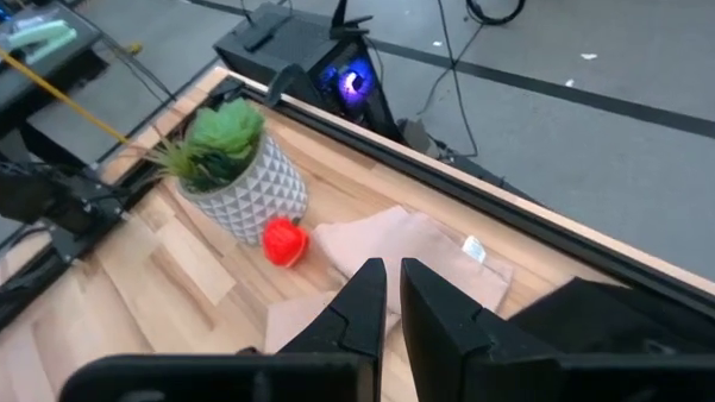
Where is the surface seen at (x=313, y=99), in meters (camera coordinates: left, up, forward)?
(0.084, 0.195, 0.749)

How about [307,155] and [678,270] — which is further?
[307,155]

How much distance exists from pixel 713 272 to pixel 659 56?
0.942 m

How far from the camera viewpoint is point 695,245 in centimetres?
111.7

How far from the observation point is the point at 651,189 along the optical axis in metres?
1.253

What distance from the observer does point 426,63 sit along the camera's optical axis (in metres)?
2.009

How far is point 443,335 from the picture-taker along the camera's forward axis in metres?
0.073

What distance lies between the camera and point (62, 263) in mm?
654

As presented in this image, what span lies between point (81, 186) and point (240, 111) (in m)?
0.418

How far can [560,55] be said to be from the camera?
1728 millimetres

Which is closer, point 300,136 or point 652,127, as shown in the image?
point 300,136

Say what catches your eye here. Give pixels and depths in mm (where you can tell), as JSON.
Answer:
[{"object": "red fruit", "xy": [284, 242], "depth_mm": 481}, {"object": "potted plant", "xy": [227, 157], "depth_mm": 448}, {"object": "beige cloth", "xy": [397, 255]}]

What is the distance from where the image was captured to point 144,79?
10.167ft

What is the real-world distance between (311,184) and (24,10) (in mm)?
1025

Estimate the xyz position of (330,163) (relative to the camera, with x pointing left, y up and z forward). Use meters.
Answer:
(0.042, 0.057, 0.599)

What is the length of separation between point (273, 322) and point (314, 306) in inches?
2.26

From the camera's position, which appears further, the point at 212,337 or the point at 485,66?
the point at 485,66

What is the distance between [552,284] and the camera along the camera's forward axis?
396mm
